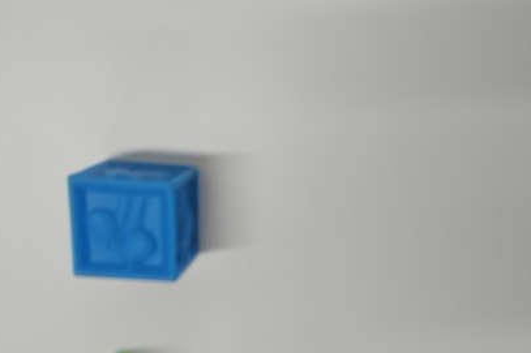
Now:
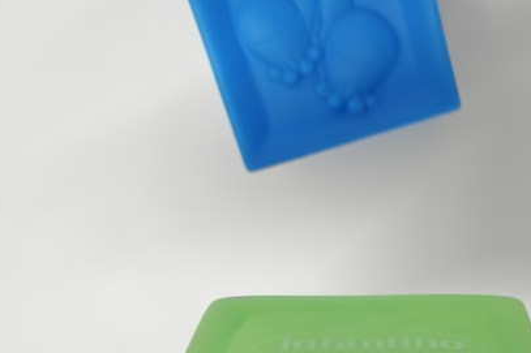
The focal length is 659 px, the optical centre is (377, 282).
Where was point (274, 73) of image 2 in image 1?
[98, 241]
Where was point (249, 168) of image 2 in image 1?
[75, 275]
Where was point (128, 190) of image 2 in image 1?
[23, 242]
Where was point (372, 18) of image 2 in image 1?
[147, 235]
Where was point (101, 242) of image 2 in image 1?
[0, 262]
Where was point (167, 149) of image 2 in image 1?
[51, 229]
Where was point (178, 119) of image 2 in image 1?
[61, 218]
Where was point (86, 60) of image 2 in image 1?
[22, 176]
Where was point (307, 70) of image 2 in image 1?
[113, 245]
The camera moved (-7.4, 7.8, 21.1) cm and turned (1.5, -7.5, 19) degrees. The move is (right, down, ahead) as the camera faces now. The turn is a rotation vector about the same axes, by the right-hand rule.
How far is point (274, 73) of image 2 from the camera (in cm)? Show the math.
Match in image 1: (98, 241)
Lens distortion: small
Without the rotation = (98, 241) rotated by (-1.5, 7.5, -19) degrees = (198, 335)
Disparity in y = 335 - 73 = 262 px
Pixels from centre = 335 - 282 = 53 px
Depth = (focal length * move down - pixels from centre * move ahead) / disparity = (659 * 7.8 - 53 * 21.1) / 262 = (5140.2 - 1118.3) / 262 = 4021.9 / 262 = 15.4 cm
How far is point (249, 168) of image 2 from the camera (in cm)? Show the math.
Match in image 1: (75, 275)
Lens distortion: small
Without the rotation = (75, 275) rotated by (-1.5, 7.5, -19) degrees = (188, 372)
Disparity in y = 372 - 168 = 204 px
Pixels from centre = 372 - 282 = 90 px
Depth = (focal length * move down - pixels from centre * move ahead) / disparity = (659 * 7.8 - 90 * 21.1) / 204 = (5140.2 - 1899) / 204 = 3241.2 / 204 = 15.9 cm
